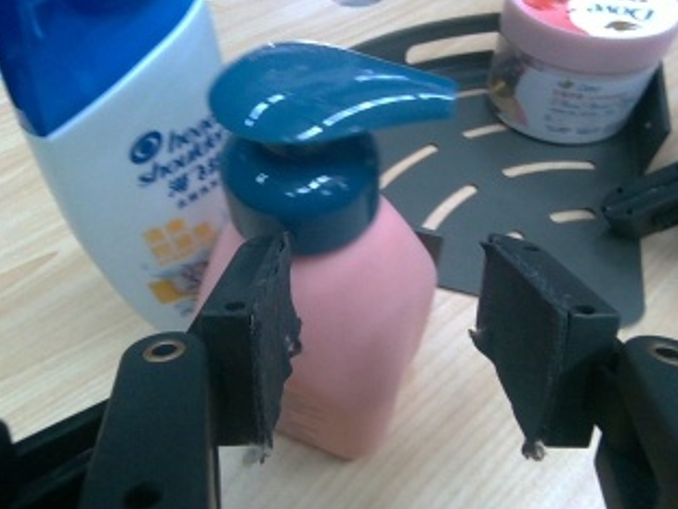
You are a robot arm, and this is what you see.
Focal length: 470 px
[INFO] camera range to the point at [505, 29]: 27.7 cm
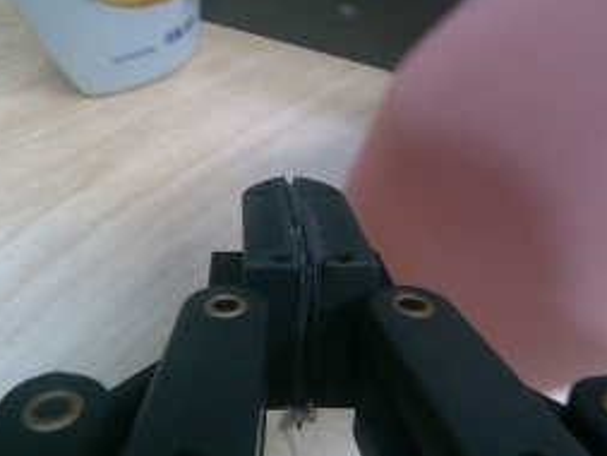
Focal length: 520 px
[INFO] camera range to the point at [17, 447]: 5.1 cm
